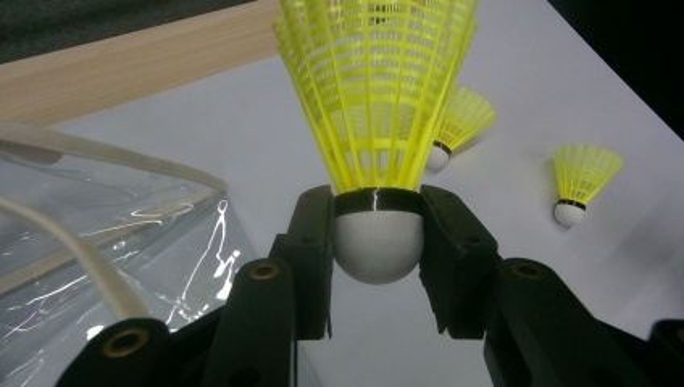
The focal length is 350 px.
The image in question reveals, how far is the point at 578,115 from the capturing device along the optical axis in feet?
1.470

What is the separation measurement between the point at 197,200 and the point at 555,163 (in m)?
0.374

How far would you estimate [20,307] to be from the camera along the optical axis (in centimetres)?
25.1

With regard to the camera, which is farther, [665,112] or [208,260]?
[665,112]

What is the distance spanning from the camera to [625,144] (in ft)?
1.462

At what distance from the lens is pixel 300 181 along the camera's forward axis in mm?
334

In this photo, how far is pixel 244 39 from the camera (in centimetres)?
40.3

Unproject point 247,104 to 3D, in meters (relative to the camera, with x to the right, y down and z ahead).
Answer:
(-0.095, -0.090, 0.351)

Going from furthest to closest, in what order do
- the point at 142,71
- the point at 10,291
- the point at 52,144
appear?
the point at 142,71
the point at 10,291
the point at 52,144

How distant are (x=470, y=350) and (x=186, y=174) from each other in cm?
27.9

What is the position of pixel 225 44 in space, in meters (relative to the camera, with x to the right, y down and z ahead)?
(-0.133, -0.169, 0.394)

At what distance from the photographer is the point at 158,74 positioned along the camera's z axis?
35.9 cm

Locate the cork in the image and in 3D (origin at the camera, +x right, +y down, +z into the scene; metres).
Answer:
(379,245), at (0.009, 0.013, 0.088)

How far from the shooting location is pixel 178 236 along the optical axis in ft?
0.949

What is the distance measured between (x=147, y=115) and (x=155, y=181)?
0.242 feet

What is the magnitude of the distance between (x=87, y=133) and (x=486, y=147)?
0.399m

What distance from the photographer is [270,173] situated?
33.1cm

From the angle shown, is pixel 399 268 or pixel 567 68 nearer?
pixel 399 268
